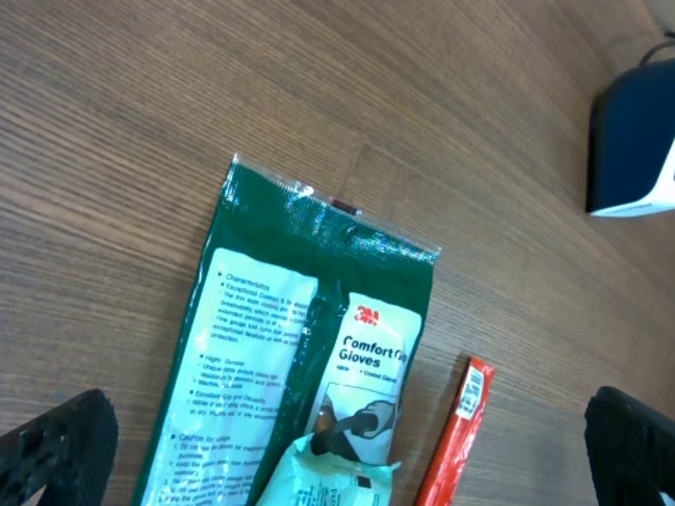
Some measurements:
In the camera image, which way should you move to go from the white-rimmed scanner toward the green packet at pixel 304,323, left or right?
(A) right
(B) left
B

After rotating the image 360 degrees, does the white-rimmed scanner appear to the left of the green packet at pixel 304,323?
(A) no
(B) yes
A

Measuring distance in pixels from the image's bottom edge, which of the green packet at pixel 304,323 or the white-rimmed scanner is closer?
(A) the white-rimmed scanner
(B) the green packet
B

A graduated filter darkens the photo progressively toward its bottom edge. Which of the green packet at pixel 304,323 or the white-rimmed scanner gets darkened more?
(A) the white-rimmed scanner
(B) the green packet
B

